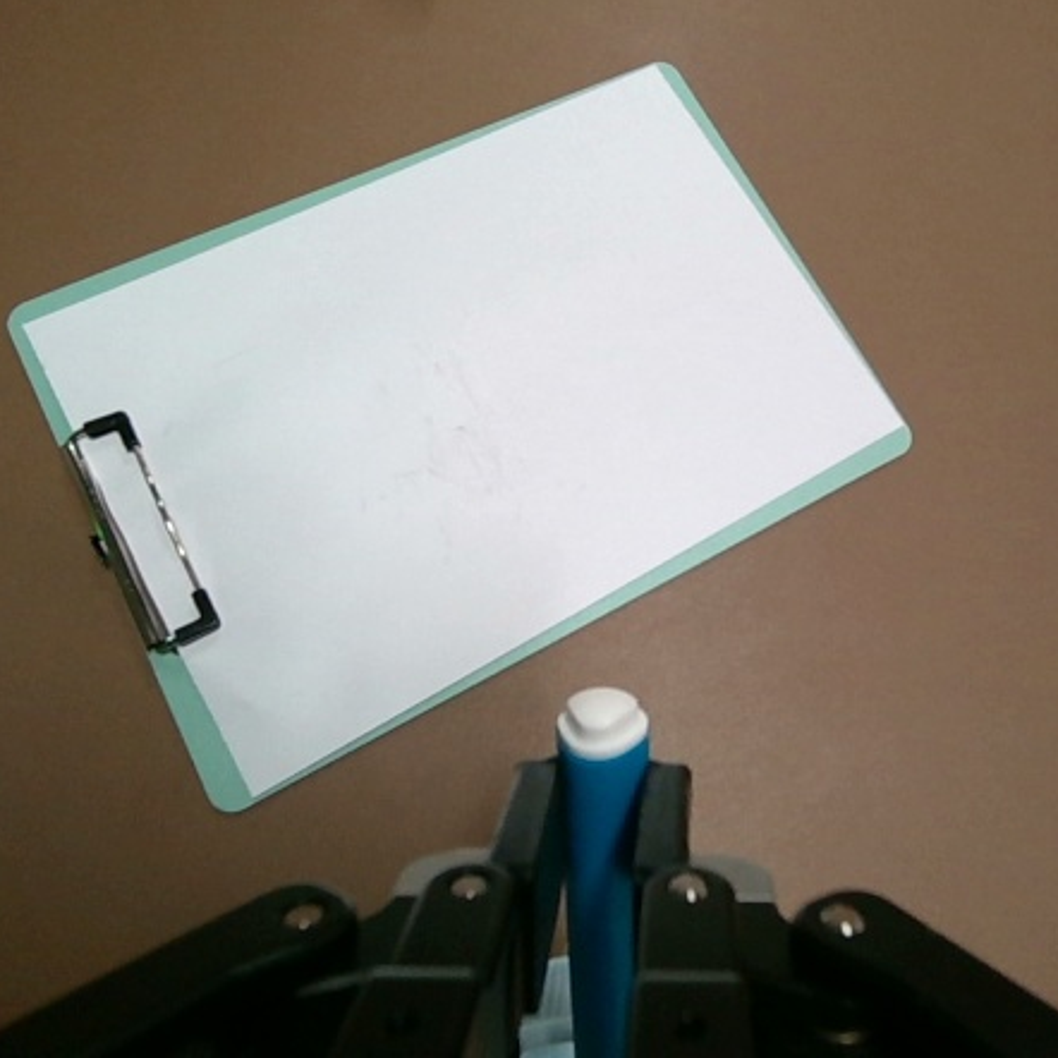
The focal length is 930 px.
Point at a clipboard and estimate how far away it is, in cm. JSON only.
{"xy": [458, 398], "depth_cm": 38.2}
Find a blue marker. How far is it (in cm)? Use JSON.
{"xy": [602, 728], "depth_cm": 15.1}
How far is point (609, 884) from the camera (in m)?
0.153
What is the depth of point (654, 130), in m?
0.433
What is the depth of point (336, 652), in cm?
34.6
